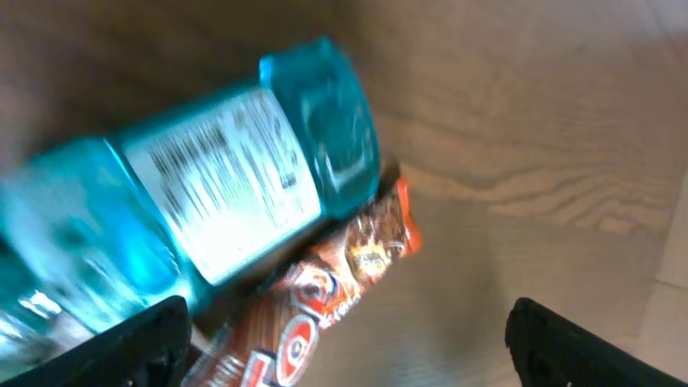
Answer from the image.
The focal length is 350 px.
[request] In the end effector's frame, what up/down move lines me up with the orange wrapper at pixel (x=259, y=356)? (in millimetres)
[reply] 59 millimetres down
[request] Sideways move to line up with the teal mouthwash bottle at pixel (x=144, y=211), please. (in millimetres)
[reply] 66 millimetres to the left
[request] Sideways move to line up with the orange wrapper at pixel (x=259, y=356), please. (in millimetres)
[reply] 38 millimetres to the left
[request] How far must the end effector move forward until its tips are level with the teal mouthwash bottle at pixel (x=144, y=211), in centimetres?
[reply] 3.0 centimetres
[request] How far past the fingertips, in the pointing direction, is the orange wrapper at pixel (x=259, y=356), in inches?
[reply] 1.4 inches
